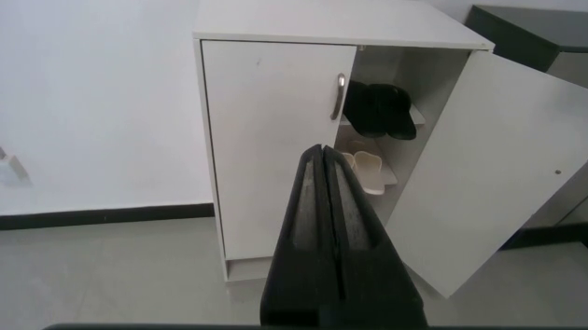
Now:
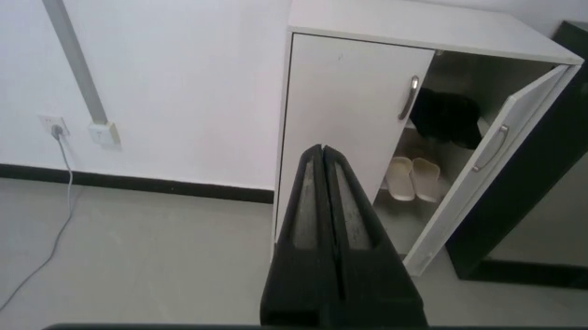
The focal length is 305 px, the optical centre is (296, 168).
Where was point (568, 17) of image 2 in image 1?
[476, 2]
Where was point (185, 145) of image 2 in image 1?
[109, 169]
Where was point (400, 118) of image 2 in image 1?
[333, 118]
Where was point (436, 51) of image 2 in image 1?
[358, 47]
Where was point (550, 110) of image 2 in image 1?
hidden
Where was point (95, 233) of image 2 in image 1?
[10, 286]
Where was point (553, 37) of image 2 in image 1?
[465, 23]
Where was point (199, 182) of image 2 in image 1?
[133, 206]
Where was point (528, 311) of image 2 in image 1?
[476, 279]
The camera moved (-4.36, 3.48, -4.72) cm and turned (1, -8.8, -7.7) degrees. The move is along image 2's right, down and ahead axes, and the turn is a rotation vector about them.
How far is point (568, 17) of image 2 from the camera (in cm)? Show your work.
Match in image 1: (476, 2)
Lens distortion: small
With the camera's turn undone = (476, 2) rotated by (-1, 8.8, 7.7) degrees = (568, 21)
Shift in y = 21 − 17 = 4 px, too small to triangulate
Estimated depth ≈ 82.8 cm
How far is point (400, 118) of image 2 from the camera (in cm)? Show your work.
Match in image 1: (333, 118)
Lens distortion: small
With the camera's turn undone = (333, 118) rotated by (-1, 8.8, 7.7) degrees = (388, 131)
Shift in y = 131 − 118 = 13 px
Pixels from centre = 131 − 168 = -37 px
Depth = (focal length × move down − pixels from centre × move ahead) ÷ shift = (305 × 3.48 − (-37) × (-4.72)) ÷ 13 = (1061.4 − 174.64) ÷ 13 = 886.76 ÷ 13 = 68.2 cm
